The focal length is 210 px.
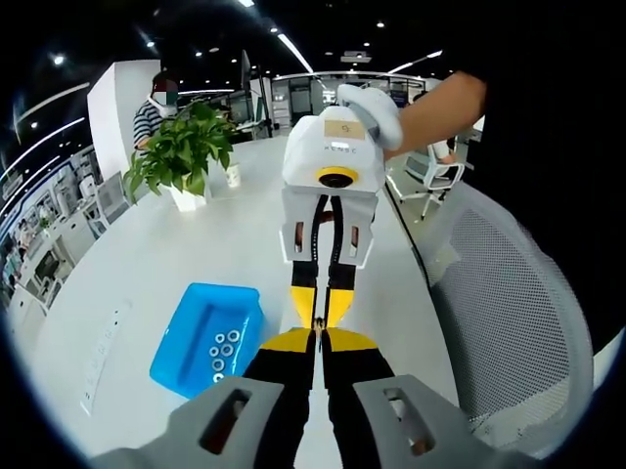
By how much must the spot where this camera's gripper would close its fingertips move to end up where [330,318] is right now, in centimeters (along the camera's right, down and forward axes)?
(0.8, 1.4, 5.4)

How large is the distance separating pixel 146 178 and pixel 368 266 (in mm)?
653

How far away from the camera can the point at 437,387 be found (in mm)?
167

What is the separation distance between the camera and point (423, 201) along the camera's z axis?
2.041 m

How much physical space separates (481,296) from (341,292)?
215mm

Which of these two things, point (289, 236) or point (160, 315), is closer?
point (289, 236)

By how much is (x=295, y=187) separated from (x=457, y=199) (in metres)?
0.283

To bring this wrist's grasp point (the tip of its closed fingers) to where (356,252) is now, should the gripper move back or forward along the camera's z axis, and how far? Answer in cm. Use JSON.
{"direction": "forward", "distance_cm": 5.8}

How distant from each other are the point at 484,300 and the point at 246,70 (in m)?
1.983

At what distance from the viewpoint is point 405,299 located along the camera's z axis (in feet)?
0.939

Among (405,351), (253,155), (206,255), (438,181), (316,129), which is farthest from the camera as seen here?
(438,181)

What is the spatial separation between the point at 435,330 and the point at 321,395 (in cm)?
17.7

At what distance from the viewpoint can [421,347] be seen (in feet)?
0.716

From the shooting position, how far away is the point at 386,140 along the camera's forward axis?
12.8 centimetres

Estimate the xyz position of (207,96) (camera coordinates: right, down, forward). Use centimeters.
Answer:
(-291.4, -371.7, 403.5)

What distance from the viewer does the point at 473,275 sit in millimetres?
234

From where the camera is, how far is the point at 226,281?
1.125 feet

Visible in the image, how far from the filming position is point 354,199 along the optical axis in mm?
176

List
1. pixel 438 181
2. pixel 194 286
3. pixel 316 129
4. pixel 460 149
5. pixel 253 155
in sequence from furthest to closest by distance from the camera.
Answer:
pixel 460 149 → pixel 438 181 → pixel 253 155 → pixel 194 286 → pixel 316 129

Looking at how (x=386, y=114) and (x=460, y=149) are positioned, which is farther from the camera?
(x=460, y=149)

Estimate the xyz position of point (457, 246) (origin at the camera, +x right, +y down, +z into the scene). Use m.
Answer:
(0.229, 0.020, 0.280)

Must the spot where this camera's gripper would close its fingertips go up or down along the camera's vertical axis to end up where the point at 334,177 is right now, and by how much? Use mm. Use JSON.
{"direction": "up", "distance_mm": 95}

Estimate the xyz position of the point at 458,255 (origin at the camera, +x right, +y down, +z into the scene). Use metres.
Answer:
(0.228, 0.034, 0.275)

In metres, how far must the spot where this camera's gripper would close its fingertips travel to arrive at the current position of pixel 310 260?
0.069

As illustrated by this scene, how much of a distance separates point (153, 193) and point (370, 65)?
20.050 ft

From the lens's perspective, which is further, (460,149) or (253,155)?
(460,149)

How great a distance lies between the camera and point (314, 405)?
175 millimetres
